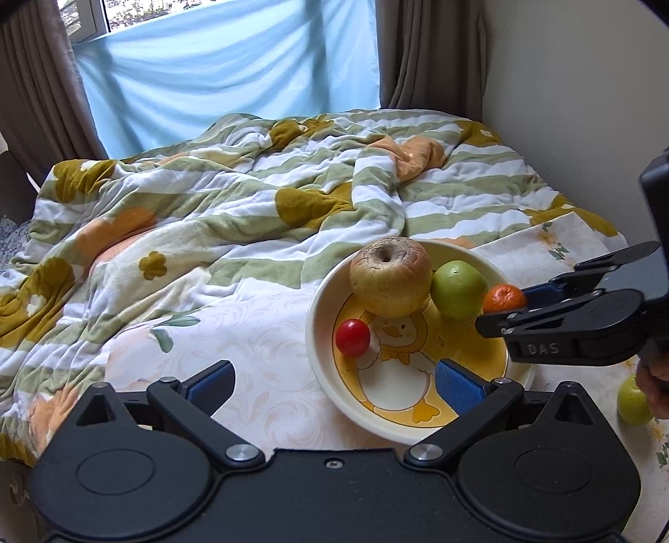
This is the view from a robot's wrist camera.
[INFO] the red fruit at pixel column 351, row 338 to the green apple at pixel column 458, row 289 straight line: 9.6 cm
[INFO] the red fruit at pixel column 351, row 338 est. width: 2.8 cm
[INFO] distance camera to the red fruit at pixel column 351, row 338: 24.0 cm
